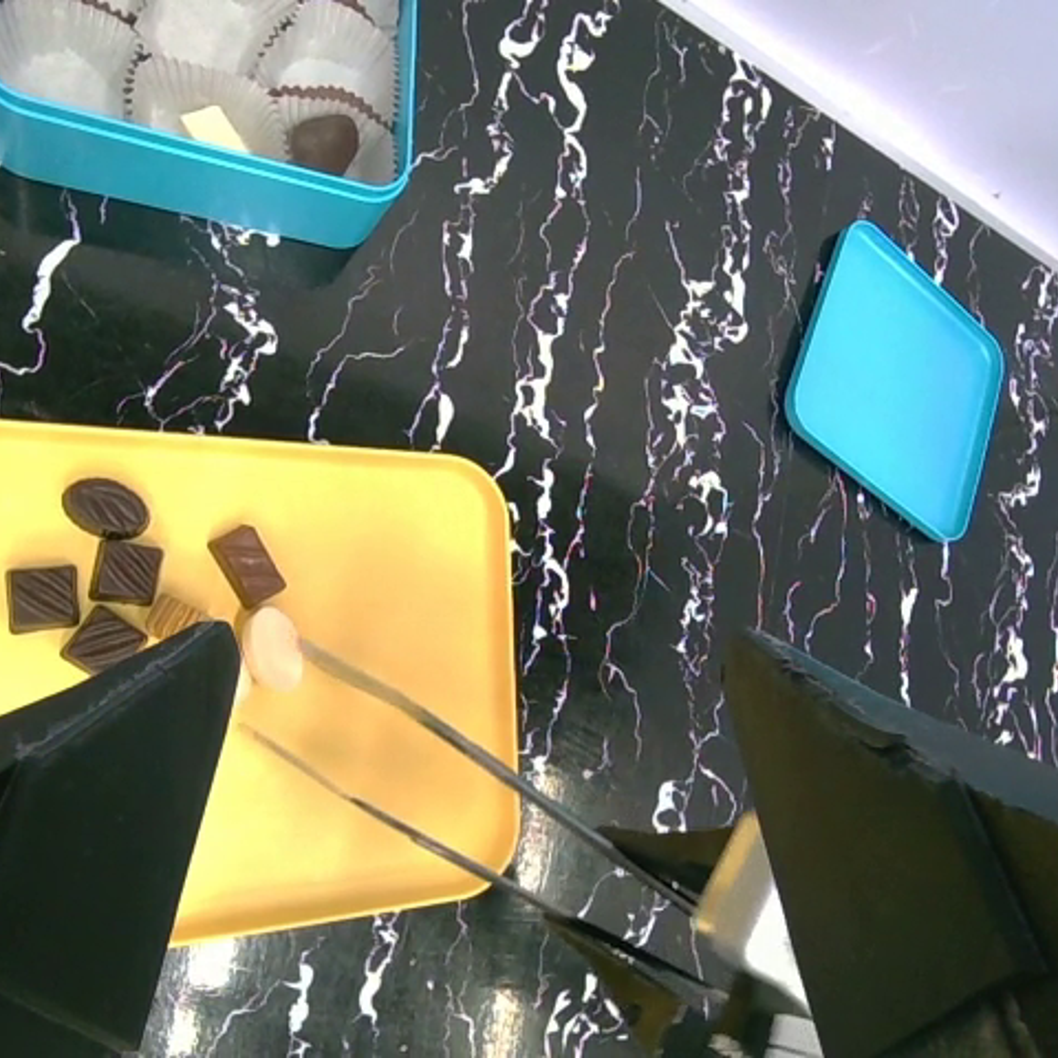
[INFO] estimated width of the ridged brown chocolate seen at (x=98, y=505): 3.2 centimeters
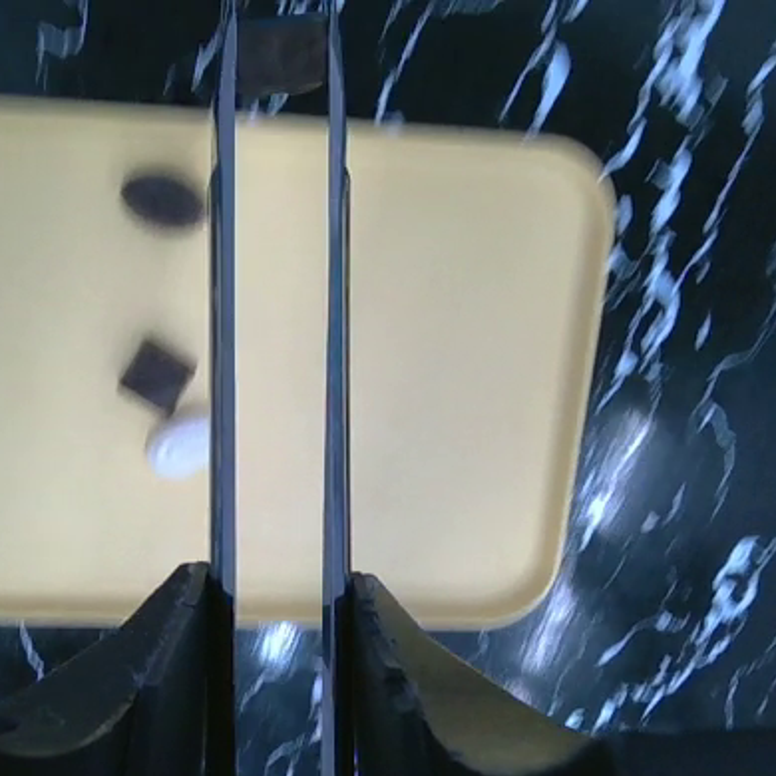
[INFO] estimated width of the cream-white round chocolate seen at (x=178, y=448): 2.6 centimeters
